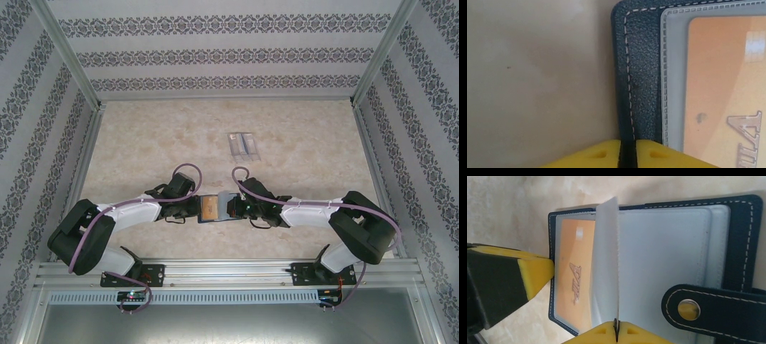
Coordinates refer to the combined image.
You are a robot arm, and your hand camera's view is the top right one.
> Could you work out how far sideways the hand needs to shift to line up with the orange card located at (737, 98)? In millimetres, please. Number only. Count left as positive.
-42
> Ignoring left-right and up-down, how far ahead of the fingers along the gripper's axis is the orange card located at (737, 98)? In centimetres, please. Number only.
2.0
